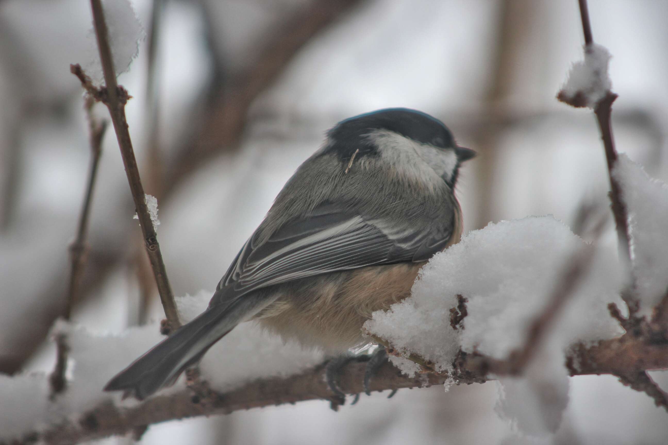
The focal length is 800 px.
Side to side, the width of the bare twig seen at (78, 243) is about 0.4 cm.
The physical length of the bare twig seen at (78, 243) comes to roughly 8.0 cm.
The range from the camera to the bird is 23.1 cm.
